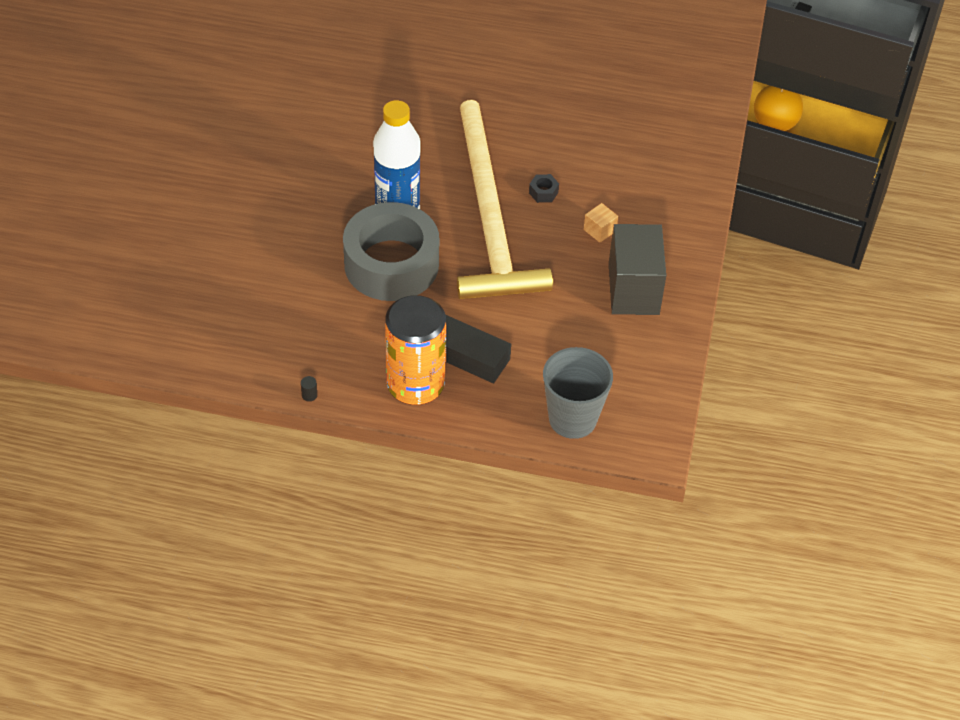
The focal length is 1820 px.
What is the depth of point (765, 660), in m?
2.821
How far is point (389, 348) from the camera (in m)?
1.989
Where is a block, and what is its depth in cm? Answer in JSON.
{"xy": [600, 222], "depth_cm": 218.8}
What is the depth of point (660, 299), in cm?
211.6
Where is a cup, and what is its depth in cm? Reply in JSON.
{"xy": [576, 384], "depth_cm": 203.9}
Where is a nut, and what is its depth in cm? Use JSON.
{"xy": [546, 183], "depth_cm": 225.3}
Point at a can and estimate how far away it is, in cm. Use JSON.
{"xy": [415, 349], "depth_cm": 196.4}
